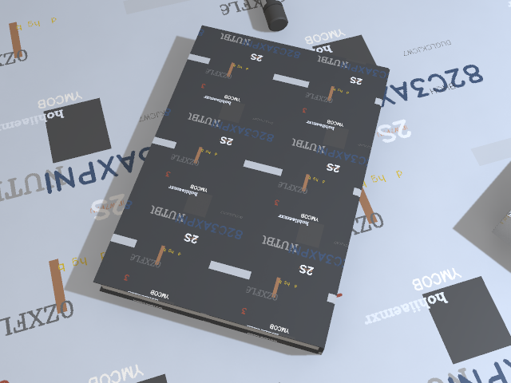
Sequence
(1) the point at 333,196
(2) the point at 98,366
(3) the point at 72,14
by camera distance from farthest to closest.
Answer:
(3) the point at 72,14
(1) the point at 333,196
(2) the point at 98,366

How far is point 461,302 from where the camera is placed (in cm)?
35.9

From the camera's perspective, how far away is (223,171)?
0.376 m

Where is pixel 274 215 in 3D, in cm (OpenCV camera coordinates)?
(1.1, 1.4, 36.3)

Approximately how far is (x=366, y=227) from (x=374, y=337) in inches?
2.68

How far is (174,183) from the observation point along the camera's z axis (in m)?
0.372

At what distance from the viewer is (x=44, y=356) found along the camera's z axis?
1.123 ft

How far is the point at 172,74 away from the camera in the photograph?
430 mm

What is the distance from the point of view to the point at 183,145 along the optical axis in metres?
0.384

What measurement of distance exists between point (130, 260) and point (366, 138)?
16.4cm

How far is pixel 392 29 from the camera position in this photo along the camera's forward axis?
1.479ft

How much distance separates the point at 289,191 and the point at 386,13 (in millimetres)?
176

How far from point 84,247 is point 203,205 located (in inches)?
3.04

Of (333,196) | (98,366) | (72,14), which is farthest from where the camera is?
(72,14)

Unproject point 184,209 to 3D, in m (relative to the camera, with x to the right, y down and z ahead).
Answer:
(-0.042, 0.011, 0.365)

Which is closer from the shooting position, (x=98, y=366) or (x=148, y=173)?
(x=98, y=366)

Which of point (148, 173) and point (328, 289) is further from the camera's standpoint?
point (148, 173)

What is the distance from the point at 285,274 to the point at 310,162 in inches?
2.95

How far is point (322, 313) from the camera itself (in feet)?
1.105

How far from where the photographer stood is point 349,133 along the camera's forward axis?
15.33 inches

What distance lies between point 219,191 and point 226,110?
5.8 cm

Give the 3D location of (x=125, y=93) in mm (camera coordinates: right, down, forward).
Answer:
(-89, -67, 423)
